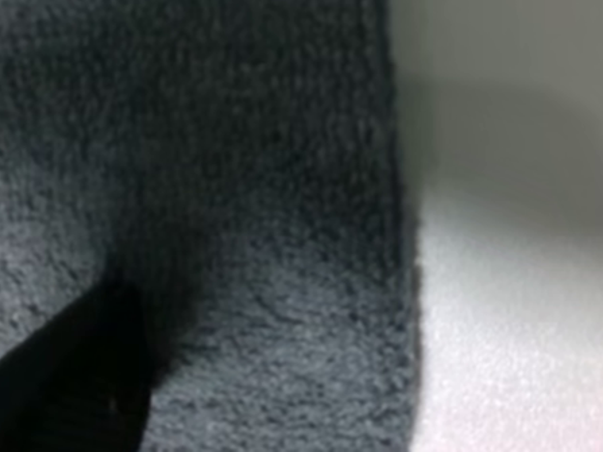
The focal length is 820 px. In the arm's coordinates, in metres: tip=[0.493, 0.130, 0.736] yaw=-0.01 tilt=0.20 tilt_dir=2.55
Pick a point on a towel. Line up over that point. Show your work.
Towel: pixel (174, 74)
Spot straight below the gripper: (405, 332)
Offset right in the picture ≈ -0.028 m
Offset up in the picture ≈ 0.042 m
Picture right, in the arm's axes = (cos(yaw), sin(yaw)) = (cos(-0.01), sin(-0.01)) = (1.000, -0.010)
Picture up, in the arm's axes = (-sin(yaw), cos(yaw)) = (0.010, 1.000)
Move = offset right × picture right + offset up × picture up = -0.028 × (1.000, -0.010) + 0.042 × (0.010, 1.000) = (-0.028, 0.042) m
Goal = tip + move = (0.493, 0.130) + (-0.028, 0.042) = (0.465, 0.172) m
Length of the move = √((-0.028)² + 0.042²) = 0.050 m
Lined up to begin with (within 0.02 m)? 0.050 ≥ 0.02, so no
